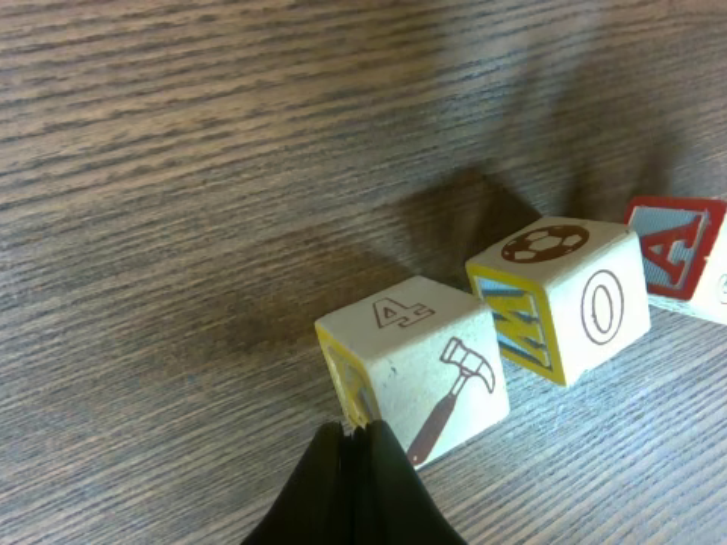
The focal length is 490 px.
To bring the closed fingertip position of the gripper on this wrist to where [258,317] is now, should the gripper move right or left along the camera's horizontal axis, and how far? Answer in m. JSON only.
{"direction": "left", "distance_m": 0.022}

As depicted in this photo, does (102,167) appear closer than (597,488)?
Yes

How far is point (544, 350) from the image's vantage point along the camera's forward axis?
11.8cm

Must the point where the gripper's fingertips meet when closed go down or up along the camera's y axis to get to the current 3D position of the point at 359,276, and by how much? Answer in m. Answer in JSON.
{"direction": "up", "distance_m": 0.033}

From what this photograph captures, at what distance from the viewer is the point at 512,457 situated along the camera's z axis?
0.514 ft

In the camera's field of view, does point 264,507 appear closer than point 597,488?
Yes

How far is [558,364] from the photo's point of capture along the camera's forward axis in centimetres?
11.5

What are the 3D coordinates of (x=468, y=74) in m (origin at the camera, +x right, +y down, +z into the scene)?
(0.026, -0.049, 0.123)

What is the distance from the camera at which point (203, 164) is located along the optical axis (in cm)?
10.1

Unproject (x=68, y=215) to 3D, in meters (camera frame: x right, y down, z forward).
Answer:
(-0.056, -0.011, 0.093)

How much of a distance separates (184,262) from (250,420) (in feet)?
0.135

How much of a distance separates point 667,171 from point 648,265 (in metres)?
0.041

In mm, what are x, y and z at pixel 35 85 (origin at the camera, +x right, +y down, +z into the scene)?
(-59, -34, 87)

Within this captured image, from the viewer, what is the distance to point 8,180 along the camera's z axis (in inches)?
3.45

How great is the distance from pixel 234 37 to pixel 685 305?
132 millimetres

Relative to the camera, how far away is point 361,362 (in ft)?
0.312

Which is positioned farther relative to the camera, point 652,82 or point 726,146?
point 726,146

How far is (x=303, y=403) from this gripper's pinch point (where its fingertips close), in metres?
0.030

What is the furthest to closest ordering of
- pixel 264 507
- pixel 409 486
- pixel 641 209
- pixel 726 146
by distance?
pixel 726 146 → pixel 641 209 → pixel 264 507 → pixel 409 486

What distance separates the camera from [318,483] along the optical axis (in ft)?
0.221

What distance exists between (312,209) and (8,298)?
63 mm

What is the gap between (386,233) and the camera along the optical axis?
0.122 m

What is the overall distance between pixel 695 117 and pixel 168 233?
167mm

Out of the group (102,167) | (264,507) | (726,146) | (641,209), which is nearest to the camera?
(102,167)

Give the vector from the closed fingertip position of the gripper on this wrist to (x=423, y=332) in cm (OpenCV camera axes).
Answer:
(1.4, -2.2, 0.3)

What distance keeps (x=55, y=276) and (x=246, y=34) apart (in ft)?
0.201

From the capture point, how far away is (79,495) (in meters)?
0.104
